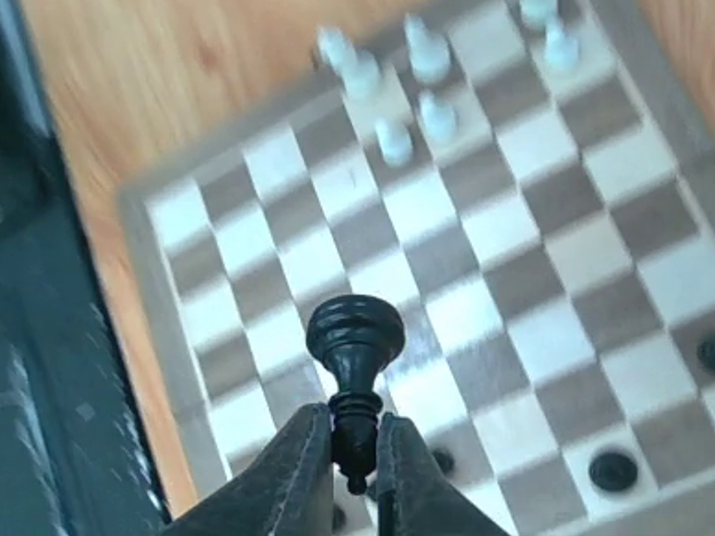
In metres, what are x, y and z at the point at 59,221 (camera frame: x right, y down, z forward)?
(-0.186, -0.028, 0.507)

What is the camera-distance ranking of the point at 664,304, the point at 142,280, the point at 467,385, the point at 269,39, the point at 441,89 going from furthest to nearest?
the point at 269,39 > the point at 142,280 > the point at 441,89 > the point at 467,385 > the point at 664,304

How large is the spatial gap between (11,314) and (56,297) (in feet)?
0.114

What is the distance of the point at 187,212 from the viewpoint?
0.439 m

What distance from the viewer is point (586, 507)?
0.320 m

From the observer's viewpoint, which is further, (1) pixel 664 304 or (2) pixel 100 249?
(2) pixel 100 249

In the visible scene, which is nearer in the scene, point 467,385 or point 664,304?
point 664,304

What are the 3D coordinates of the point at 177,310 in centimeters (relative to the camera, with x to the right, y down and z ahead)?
(-9.5, 2.3, 42.5)

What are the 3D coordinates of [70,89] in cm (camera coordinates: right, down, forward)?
(-18.6, -11.5, 53.1)

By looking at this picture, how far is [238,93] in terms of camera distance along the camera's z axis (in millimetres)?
475

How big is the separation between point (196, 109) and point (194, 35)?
4.9cm

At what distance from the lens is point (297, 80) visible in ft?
1.412

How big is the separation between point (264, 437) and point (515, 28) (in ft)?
0.760

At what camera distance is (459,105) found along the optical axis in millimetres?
388

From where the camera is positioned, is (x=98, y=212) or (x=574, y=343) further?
(x=98, y=212)

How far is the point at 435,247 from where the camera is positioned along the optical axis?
374mm

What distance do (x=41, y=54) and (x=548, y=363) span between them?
0.406m

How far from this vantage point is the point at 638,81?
0.355 m

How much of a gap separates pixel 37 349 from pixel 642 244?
1.174 feet

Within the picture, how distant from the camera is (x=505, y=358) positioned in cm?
34.9

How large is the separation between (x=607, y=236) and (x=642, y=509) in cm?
11.6

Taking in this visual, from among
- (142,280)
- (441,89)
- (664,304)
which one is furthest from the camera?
(142,280)

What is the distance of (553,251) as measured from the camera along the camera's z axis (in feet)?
1.152
